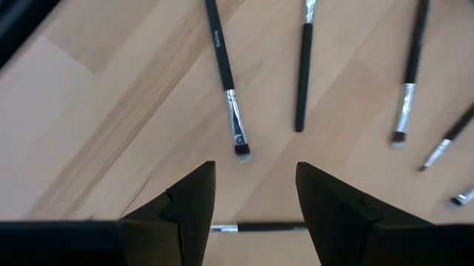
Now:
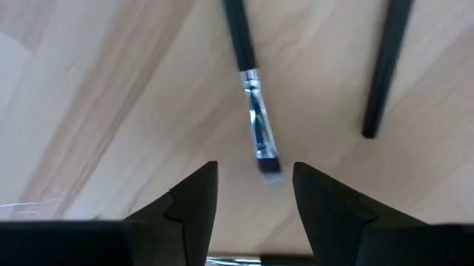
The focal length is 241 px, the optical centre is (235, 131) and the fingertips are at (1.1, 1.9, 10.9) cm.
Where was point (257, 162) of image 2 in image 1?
[234, 148]
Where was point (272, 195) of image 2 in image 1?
[245, 172]
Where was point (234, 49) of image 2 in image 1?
[221, 78]
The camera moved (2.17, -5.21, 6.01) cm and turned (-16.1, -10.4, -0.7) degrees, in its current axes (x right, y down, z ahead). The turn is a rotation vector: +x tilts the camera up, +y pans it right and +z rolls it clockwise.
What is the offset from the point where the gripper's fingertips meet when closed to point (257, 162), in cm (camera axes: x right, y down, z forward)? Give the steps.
Same point in image 1: (234, 148)
Lens distortion: small
Without the rotation = (234, 148) rotated by (16.1, 10.4, 0.7) degrees = (279, 79)
Disparity in y = 79 − 162 = -83 px
Pixels from centre = 79 − 131 = -52 px
Depth = (focal length × move down − pixels from centre × move ahead) / disparity = (241 × (-5.21) − (-52) × 6.01) / (-83) = (-1255.61 − (-312.52)) / (-83) = -943.09 / (-83) = 11.4 cm
Right of the camera = (x − centre x) × depth / focal length = (257 − 235) × 11.4 / 241 = 1.0 cm
Down from the camera = (y − centre y) × depth / focal length = (162 − 131) × 11.4 / 241 = 1.5 cm
Offset = (right, down, depth) − fingertips = (1.0, 1.5, 11.4) − (1.1, 1.9, 10.9) = (-0.1, -0.4, 0.5) cm
Would the fingertips close on that exact spot? maybe
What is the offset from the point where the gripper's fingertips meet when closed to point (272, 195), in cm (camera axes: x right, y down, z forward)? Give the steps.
Same point in image 1: (245, 172)
Lens distortion: small
Without the rotation = (245, 172) rotated by (16.1, 10.4, 0.7) degrees = (290, 104)
Disparity in y = 104 − 195 = -91 px
Pixels from centre = 104 − 131 = -27 px
Depth = (focal length × move down − pixels from centre × move ahead) / disparity = (241 × (-5.21) − (-27) × 6.01) / (-91) = (-1255.61 − (-162.27)) / (-91) = -1093.34 / (-91) = 12.0 cm
Right of the camera = (x − centre x) × depth / focal length = (272 − 235) × 12.0 / 241 = 1.8 cm
Down from the camera = (y − centre y) × depth / focal length = (195 − 131) × 12.0 / 241 = 3.2 cm
Offset = (right, down, depth) − fingertips = (1.8, 3.2, 12.0) − (1.1, 1.9, 10.9) = (0.7, 1.3, 1.1) cm
Would the fingertips close on that exact spot? maybe
